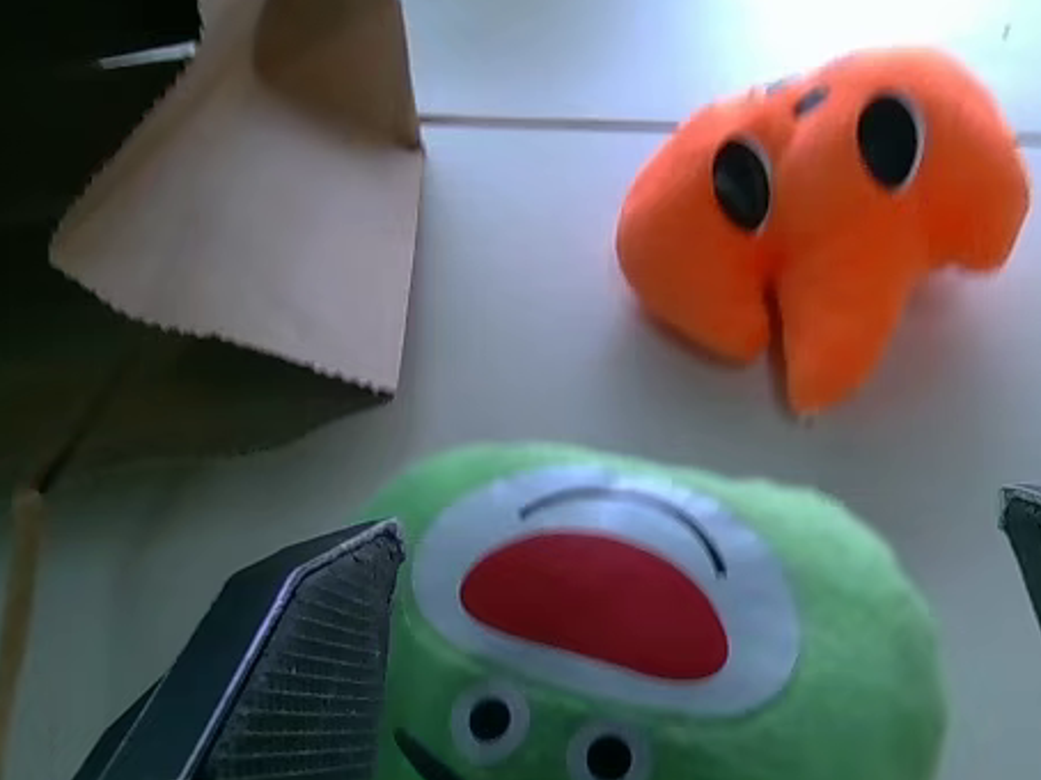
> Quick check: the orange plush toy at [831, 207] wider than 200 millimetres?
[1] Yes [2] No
[2]
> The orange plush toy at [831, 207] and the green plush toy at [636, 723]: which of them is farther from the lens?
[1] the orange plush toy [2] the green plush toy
[1]
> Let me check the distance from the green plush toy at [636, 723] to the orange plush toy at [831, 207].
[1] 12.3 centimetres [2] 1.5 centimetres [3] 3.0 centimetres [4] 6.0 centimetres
[1]
